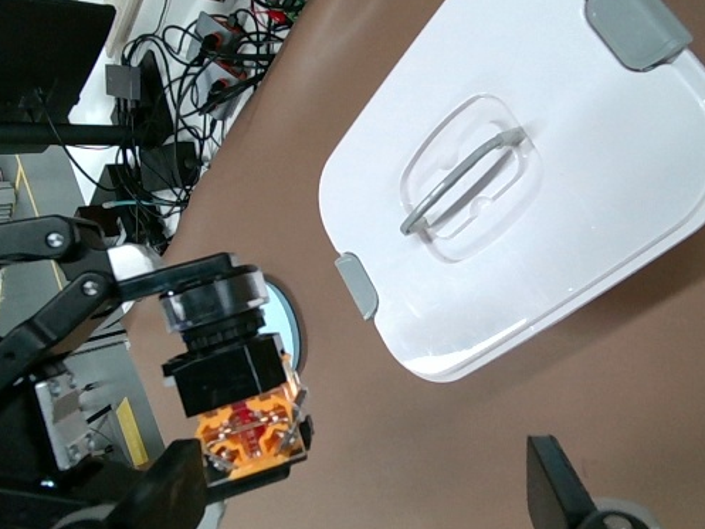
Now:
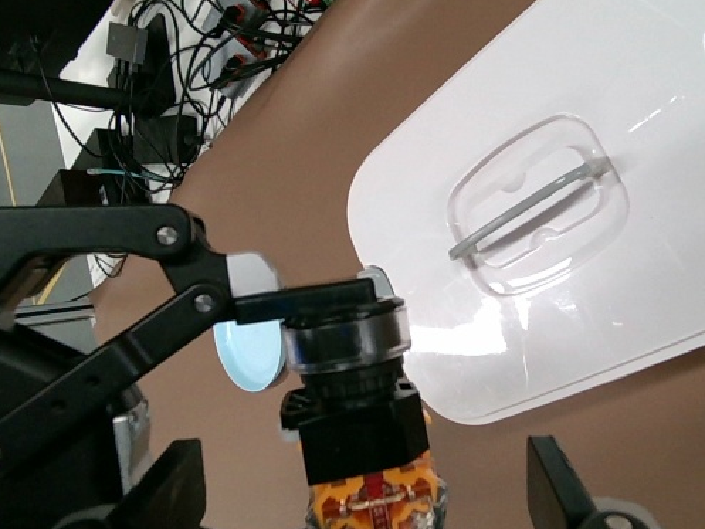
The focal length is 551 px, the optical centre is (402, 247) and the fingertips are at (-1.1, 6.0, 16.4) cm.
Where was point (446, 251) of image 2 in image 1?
[398, 228]
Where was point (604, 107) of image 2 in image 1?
[513, 82]
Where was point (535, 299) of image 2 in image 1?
[480, 261]
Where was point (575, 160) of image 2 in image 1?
[494, 133]
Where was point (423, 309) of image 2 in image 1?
[392, 284]
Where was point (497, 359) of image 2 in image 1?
[456, 320]
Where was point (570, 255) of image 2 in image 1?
[503, 218]
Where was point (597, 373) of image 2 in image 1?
[536, 320]
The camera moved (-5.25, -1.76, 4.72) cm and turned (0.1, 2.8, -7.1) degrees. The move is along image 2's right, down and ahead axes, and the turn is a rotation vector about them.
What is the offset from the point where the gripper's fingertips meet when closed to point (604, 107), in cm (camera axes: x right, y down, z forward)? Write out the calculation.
Match in image 1: (513, 82)
Lens distortion: small
Without the rotation = (513, 82) rotated by (-0.1, -2.8, 7.1) degrees = (504, 98)
Disparity in x = 504 − 604 = -100 px
Pixels from centre = 504 − 402 = 102 px
Depth = (focal length × move right − pixels from centre × move ahead) / disparity = (551 × (-5.25) − 102 × 4.72) / (-100) = (-2892.75 − 481.44) / (-100) = -3374.19 / (-100) = 33.7 cm
Right of the camera ≈ 12.5 cm
Down from the camera ≈ -8.7 cm
From the fingertips = (right, down, depth) − fingertips = (12.5, -8.7, 33.7) − (-1.1, 6.0, 16.4) = (13.6, -14.7, 17.3) cm
Would the fingertips close on that exact spot? no
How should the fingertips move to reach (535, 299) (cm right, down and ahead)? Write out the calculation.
Match in image 1: (480, 261)
Lens distortion: small
Without the rotation = (480, 261) rotated by (-0.1, -2.8, 7.1) degrees = (450, 270)
Disparity in x = 450 − 535 = -85 px
Pixels from centre = 450 − 402 = 48 px
Depth = (focal length × move right − pixels from centre × move ahead) / disparity = (551 × (-5.25) − 48 × 4.72) / (-85) = (-2892.75 − 226.56) / (-85) = -3119.31 / (-85) = 36.7 cm
Right of the camera = (x − centre x) × depth / focal length = (535 − 402) × 36.7 / 551 = 8.9 cm
Down from the camera = (y − centre y) × depth / focal length = (299 − 247) × 36.7 / 551 = 3.5 cm
From the fingertips = (right, down, depth) − fingertips = (8.9, 3.5, 36.7) − (-1.1, 6.0, 16.4) = (10.0, -2.5, 20.3) cm
Would the fingertips close on that exact spot? no
